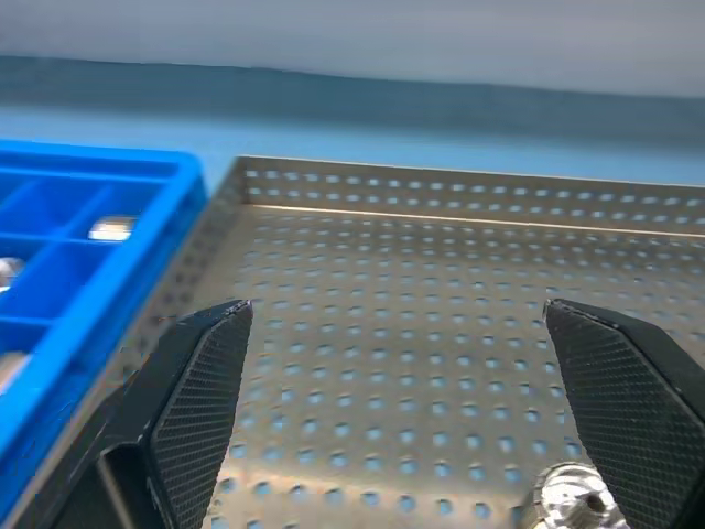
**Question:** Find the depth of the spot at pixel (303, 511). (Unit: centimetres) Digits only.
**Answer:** 18.8

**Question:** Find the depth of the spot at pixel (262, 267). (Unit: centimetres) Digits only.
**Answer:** 29.8

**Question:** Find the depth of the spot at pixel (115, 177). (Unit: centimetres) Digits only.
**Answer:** 28.8

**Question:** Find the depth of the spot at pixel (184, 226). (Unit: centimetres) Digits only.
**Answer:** 28.3

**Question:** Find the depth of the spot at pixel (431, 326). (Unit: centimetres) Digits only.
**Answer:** 26.8

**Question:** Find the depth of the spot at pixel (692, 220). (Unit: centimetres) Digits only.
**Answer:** 33.1

